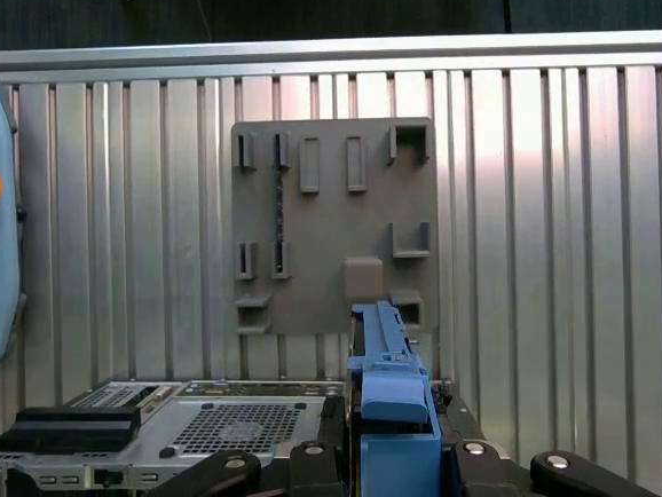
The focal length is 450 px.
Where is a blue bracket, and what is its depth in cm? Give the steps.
Pixel: (4, 205)
Endpoints: (4, 99), (4, 354)
Size in the image = 354 - 99 = 255 px
Physical size ~ 25.1 cm
Depth = focal length * physical size / size in the image = 450 * 25.1 / 255 = 44.3 cm
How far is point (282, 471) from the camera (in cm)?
10.8
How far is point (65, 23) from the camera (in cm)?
130.2
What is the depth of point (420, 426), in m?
0.127
